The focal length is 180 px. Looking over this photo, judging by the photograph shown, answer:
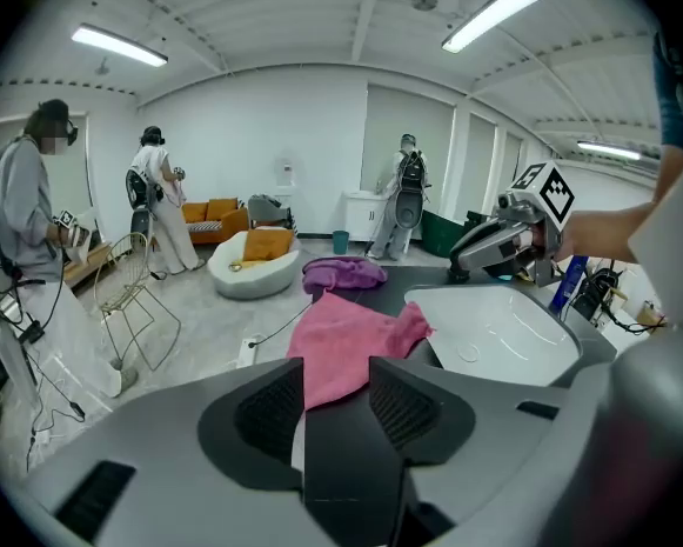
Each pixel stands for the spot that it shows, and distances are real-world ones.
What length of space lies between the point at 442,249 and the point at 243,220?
10.481 feet

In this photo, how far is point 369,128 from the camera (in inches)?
91.37

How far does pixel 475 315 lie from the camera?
1.065ft

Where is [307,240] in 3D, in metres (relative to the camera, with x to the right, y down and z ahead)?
(-0.577, -0.556, 2.937)

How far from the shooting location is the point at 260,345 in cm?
110.4

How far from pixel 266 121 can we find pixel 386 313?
315.6 cm

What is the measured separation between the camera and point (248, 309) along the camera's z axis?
138.0 cm

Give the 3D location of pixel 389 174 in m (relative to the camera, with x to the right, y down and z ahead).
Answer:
(0.815, -1.672, 2.711)

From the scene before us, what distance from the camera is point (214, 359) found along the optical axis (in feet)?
3.13

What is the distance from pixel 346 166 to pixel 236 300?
2.41m

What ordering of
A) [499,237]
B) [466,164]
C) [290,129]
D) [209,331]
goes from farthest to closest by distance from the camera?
[466,164], [290,129], [209,331], [499,237]

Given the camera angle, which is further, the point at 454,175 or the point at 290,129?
the point at 454,175

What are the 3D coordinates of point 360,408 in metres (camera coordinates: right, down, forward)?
(0.022, 0.157, 0.178)

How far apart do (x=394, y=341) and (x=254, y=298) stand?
155.5cm

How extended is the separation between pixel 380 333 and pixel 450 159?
372.8cm

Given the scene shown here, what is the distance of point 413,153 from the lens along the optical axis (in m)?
1.73

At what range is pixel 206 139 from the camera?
6.633 ft

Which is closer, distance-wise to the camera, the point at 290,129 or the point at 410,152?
the point at 410,152

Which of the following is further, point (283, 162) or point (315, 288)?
point (283, 162)

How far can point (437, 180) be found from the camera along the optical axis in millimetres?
2824

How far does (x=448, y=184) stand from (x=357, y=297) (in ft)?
11.61

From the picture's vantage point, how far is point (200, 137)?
1.98 meters

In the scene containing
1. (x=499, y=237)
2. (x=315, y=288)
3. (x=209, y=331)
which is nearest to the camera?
(x=499, y=237)
